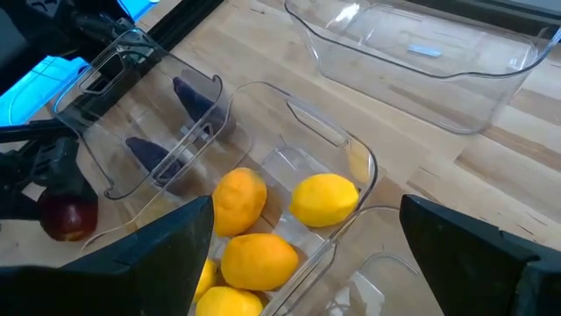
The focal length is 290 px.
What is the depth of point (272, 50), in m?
0.463
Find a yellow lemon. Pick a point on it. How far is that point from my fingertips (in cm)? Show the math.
Where the fingertips would meet: at (313, 208), depth ~ 10.9 cm
Yellow lemon: at (224, 301), depth ~ 26.4 cm
Ahead = object depth - fingertip depth = 26.4 - 10.9 = 15.5 cm
Right of the fingertips ~ -6.7 cm
Down from the fingertips ~ 11.3 cm
Straight-line distance = sqrt(ahead**2 + right**2 + down**2) = sqrt(15.5**2 + (-6.7)**2 + 11.3**2) = 20.3 cm
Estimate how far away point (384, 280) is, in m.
0.270
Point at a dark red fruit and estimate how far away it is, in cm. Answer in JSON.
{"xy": [68, 213], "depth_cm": 35.5}
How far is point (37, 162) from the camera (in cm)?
31.7
